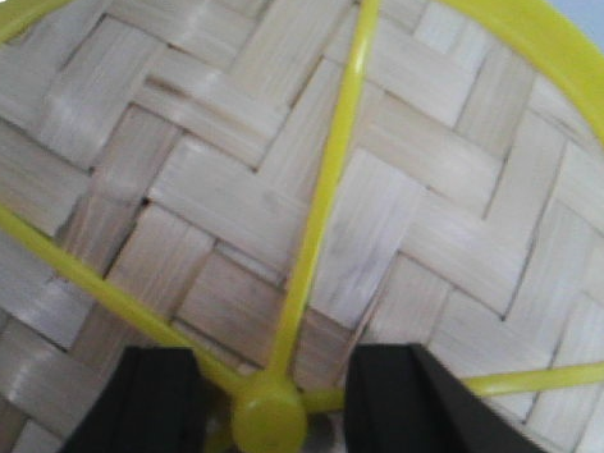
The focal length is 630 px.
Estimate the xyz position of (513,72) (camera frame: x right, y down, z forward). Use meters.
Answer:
(0.048, -0.035, 0.149)

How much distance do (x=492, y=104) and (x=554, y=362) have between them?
0.059m

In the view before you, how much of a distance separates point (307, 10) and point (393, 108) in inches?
1.15

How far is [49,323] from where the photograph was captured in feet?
0.419

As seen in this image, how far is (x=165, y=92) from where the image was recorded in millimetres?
134

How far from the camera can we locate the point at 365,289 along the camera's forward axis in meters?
0.131

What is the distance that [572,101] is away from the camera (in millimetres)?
151

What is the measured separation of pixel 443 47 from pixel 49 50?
8.8cm

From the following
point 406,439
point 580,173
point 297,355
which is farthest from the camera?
point 580,173

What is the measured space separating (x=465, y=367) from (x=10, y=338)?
95 millimetres

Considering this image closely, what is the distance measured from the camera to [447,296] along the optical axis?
136mm

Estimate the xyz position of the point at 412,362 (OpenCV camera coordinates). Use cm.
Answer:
(1.9, 2.3, 10.8)

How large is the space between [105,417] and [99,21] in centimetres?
8.9

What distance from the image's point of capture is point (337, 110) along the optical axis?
137mm

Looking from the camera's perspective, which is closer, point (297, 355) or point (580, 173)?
point (297, 355)

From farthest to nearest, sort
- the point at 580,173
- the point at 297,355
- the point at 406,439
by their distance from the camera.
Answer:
the point at 580,173, the point at 297,355, the point at 406,439

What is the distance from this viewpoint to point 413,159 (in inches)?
5.44

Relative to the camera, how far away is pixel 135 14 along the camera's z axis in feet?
0.454

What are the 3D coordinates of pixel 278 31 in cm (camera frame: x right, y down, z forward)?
(-0.5, -4.3, 14.0)

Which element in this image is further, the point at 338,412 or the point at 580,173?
the point at 580,173

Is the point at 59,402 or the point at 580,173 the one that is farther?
the point at 580,173

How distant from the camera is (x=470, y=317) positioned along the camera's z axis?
13.7 cm

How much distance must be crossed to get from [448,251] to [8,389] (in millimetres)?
97
